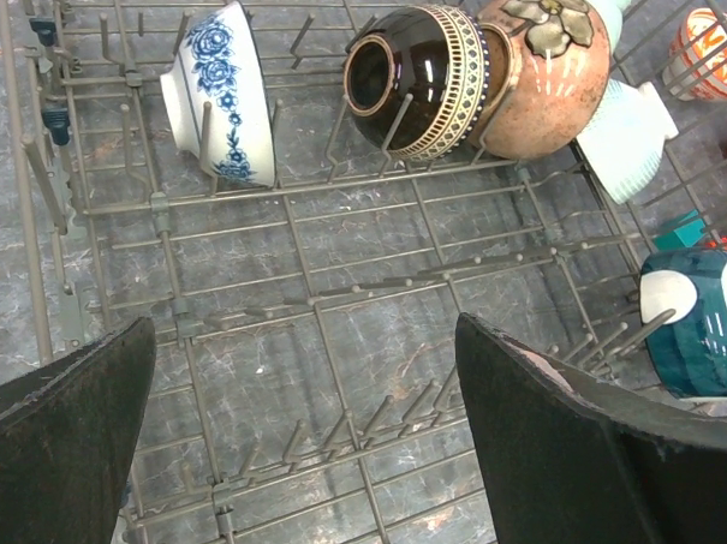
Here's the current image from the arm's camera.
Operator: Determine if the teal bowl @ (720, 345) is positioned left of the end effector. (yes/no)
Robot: No
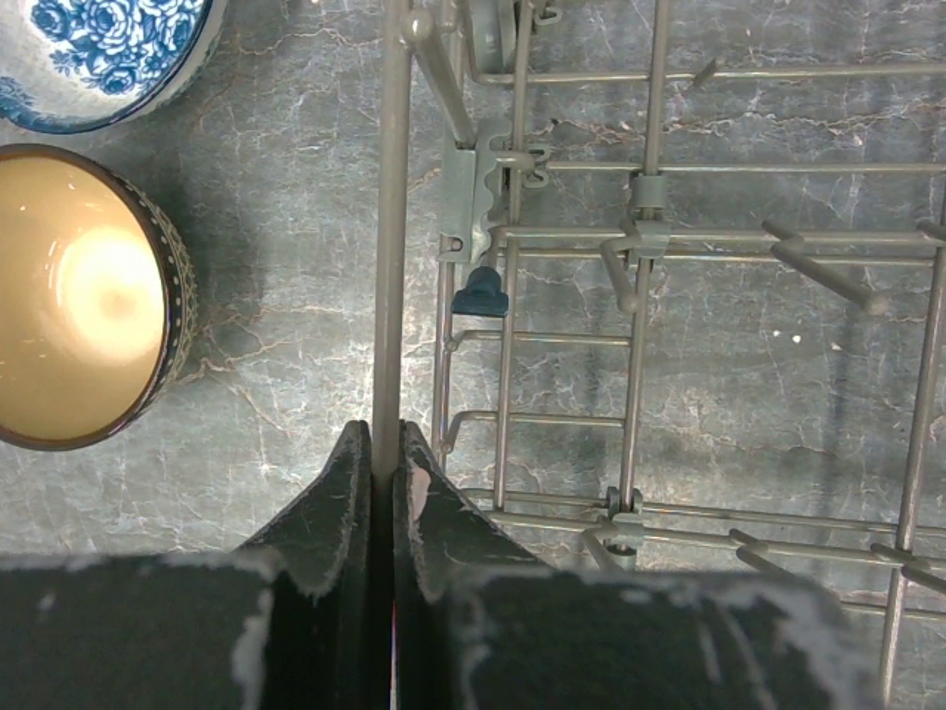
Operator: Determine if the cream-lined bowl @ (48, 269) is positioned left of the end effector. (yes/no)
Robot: Yes
